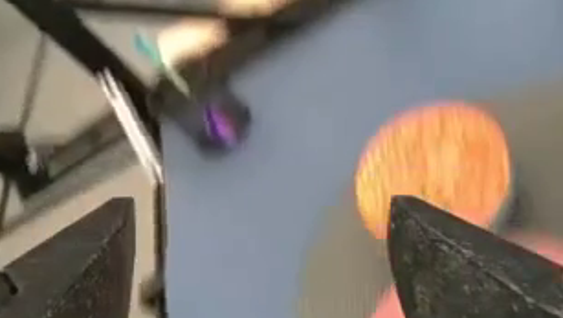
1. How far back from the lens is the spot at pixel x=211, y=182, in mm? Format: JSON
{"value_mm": 696}
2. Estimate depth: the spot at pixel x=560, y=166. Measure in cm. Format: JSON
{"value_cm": 48.8}
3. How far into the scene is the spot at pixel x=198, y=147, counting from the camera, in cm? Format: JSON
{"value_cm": 74.3}
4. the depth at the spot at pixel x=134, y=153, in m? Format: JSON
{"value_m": 0.847}
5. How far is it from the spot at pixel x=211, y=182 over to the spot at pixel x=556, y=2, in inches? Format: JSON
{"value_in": 15.6}
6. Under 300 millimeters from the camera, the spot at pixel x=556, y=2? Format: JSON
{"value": false}
